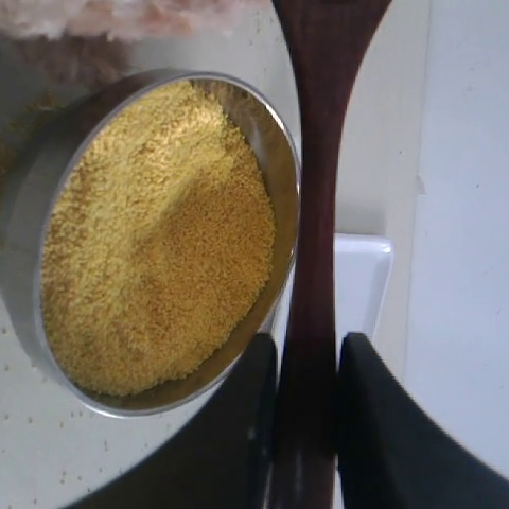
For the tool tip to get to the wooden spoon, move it 0.004m to the right, 0.073m up and 0.011m forward.
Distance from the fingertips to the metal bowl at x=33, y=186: 0.102m.
